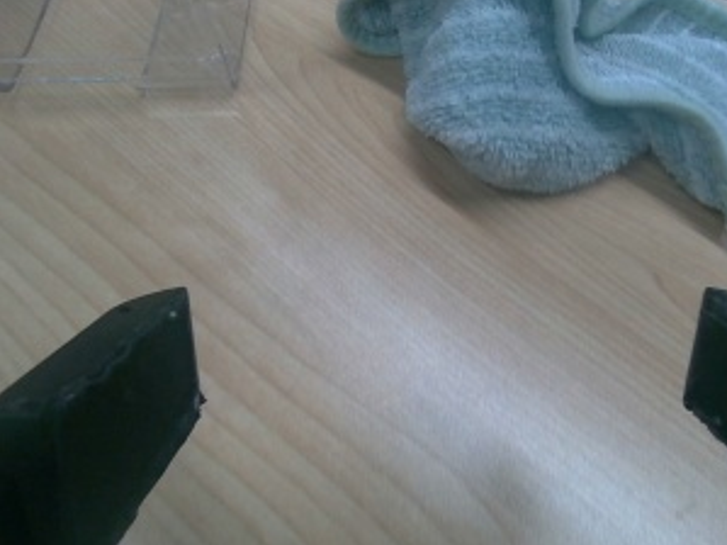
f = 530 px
[request] Estimate the distance between the camera and the fluffy blue cloth seen at <560, 96>. Give it in millimetres.
[reply] approximately 179 millimeters
[request] How far does the camera sit from point <429, 351> in millimetres?
[reply] approximately 173 millimeters
[request] Estimate the distance between the camera and point <523, 40>. Give it in millimetres.
[reply] approximately 177 millimeters
[request] closer to camera: point <351, 371> or point <193, 93>?
[reply] point <351, 371>
[request] Point <404, 400> — depth in millimetres?
[reply] approximately 166 millimeters
[request] point <414, 242> or point <344, 49> nearer to camera
[reply] point <414, 242>
